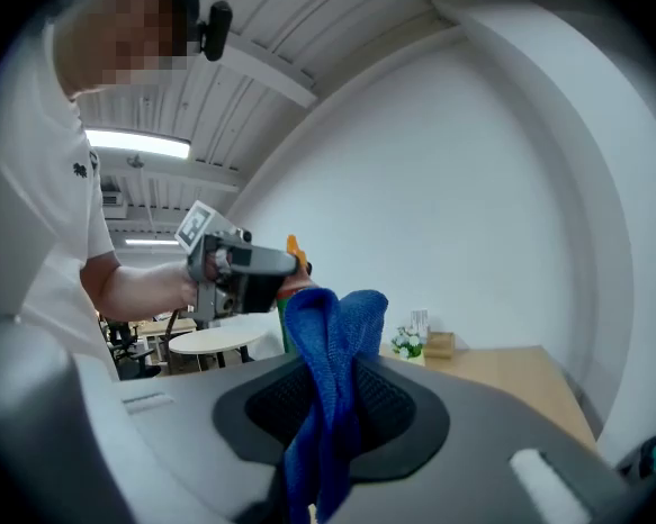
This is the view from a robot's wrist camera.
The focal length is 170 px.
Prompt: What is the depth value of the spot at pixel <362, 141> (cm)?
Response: 101.4

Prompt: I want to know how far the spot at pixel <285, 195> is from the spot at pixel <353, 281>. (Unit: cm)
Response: 112.4

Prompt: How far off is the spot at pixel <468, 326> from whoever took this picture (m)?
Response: 0.606

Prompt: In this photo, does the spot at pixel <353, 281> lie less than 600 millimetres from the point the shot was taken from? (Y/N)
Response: N

